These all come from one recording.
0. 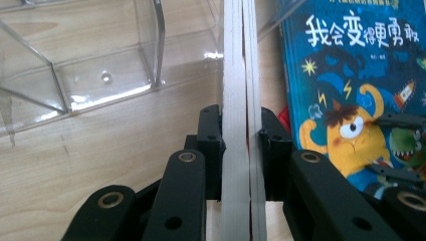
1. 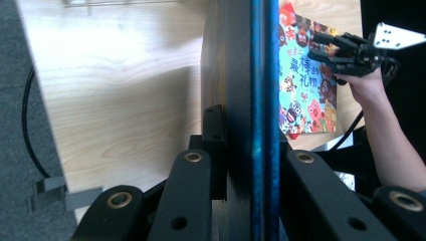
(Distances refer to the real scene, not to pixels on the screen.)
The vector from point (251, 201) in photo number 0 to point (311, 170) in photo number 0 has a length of 1.1 inches.
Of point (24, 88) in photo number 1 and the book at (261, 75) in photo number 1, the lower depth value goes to the book at (261, 75) in photo number 1.
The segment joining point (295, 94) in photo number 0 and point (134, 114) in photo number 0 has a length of 6.3 inches.
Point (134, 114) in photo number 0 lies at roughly 8.1 inches from the camera.
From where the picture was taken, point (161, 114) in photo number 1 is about 13.3 inches away.
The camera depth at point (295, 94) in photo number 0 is 8.7 inches.
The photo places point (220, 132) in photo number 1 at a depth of 3.5 inches.
